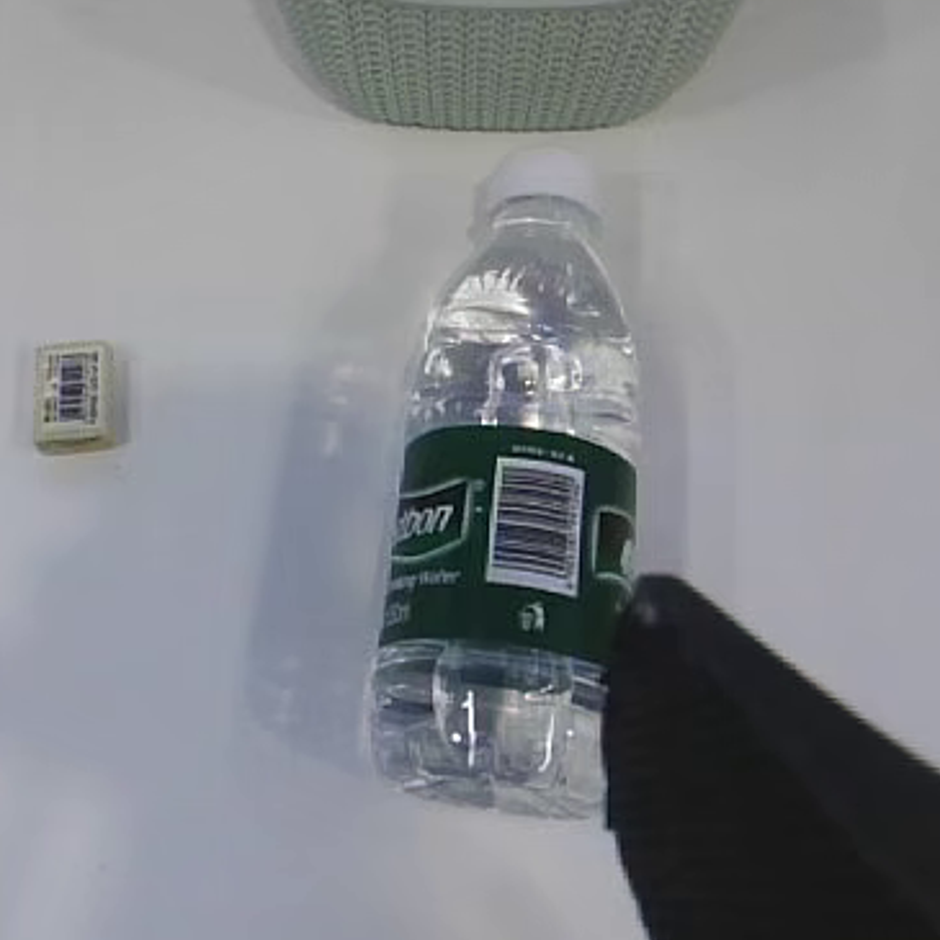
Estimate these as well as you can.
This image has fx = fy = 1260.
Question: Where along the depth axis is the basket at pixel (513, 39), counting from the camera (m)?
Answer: 0.355

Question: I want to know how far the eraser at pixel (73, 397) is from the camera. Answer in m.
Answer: 0.374

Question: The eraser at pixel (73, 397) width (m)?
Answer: 0.024

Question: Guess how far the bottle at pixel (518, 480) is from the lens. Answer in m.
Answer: 0.300

